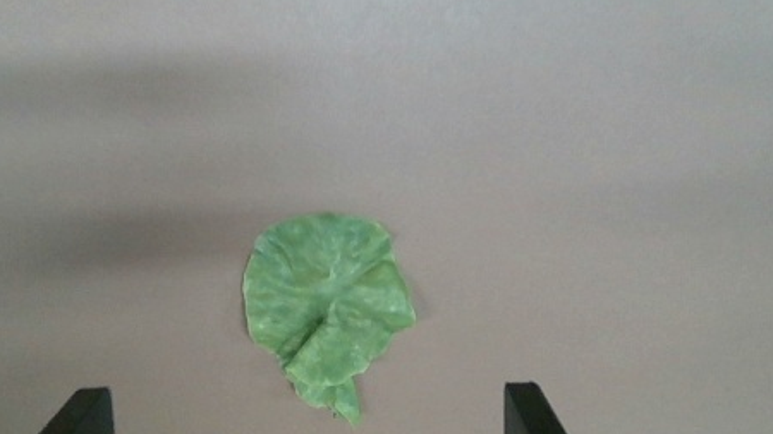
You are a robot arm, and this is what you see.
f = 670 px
Q1. To grasp the wrinkly green lettuce leaf, what opening width is needed? Give it in inches. Number only.
A1. 4.1

